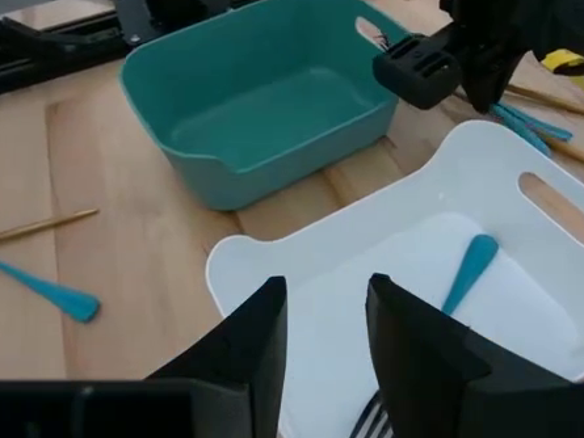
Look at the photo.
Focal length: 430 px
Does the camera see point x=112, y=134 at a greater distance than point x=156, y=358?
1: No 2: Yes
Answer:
2
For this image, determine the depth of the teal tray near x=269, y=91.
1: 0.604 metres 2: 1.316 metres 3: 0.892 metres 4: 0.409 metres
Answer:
4
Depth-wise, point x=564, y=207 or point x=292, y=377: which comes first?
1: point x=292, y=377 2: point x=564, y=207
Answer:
1
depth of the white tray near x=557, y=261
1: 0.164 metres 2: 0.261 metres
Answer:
2
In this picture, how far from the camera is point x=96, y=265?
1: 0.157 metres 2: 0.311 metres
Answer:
2
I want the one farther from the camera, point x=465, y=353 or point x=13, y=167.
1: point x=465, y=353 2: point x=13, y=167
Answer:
2
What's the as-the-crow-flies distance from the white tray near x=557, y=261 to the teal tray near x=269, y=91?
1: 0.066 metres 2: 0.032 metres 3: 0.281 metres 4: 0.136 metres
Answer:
3
